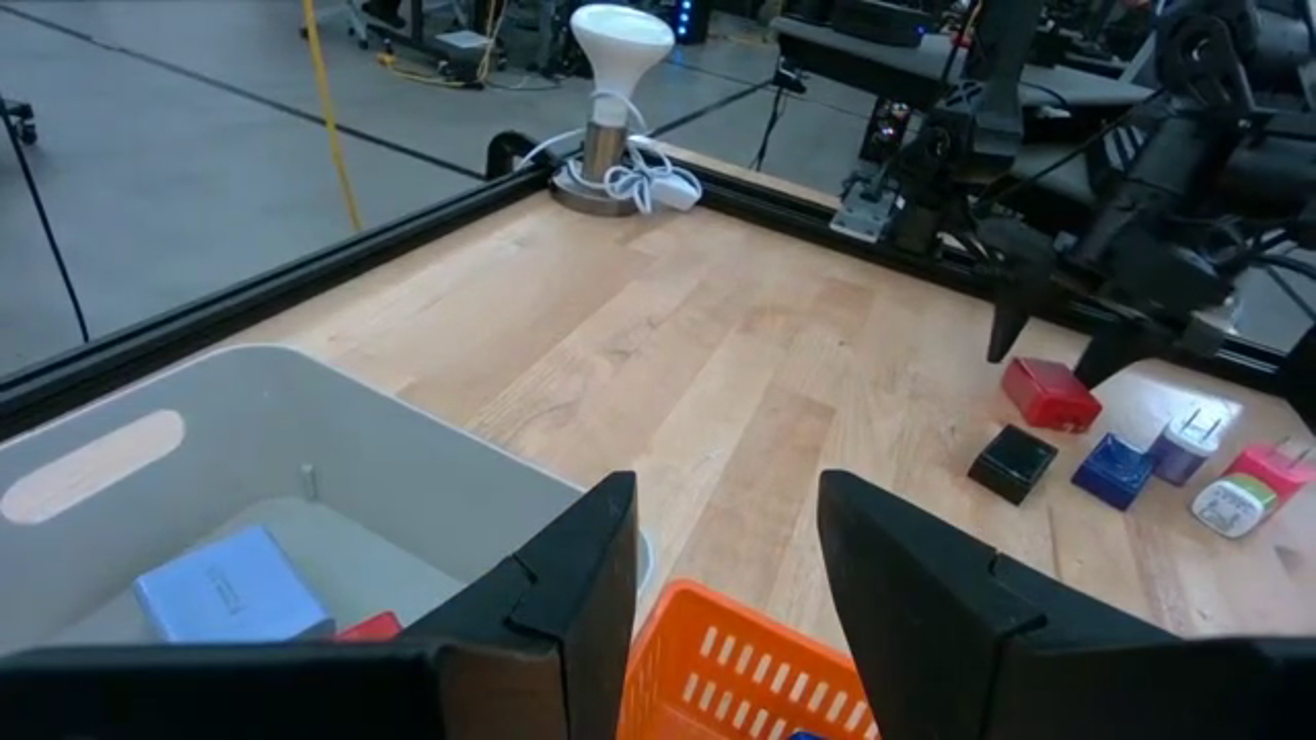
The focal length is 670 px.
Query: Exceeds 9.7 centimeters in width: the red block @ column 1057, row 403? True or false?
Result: false
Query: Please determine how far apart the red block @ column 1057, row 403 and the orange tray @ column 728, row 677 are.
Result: 35.1 centimeters
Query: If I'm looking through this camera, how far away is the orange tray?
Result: 24.4 centimeters
